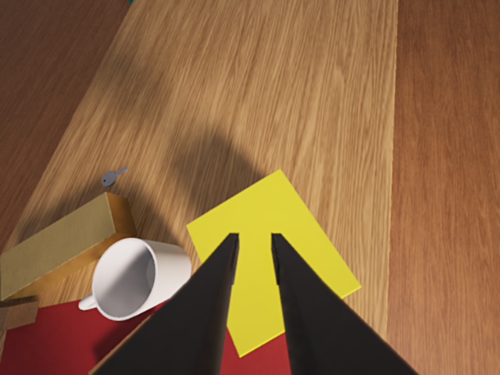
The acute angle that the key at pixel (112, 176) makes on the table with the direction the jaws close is 38°.
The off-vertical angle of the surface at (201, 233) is 90°.
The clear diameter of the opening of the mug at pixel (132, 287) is 6.7 centimeters.
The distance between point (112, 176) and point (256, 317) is 30.8 centimeters.
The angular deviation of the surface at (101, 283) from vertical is 2°.
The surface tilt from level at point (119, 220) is 90°.
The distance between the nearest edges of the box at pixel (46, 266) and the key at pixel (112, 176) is 3.7 centimeters.
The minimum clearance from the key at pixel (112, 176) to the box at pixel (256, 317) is 19.6 centimeters.
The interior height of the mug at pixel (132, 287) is 6.7 centimeters.
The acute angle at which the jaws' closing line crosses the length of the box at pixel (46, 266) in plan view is 28°.
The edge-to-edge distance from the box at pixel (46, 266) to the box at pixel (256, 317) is 12.6 centimeters.
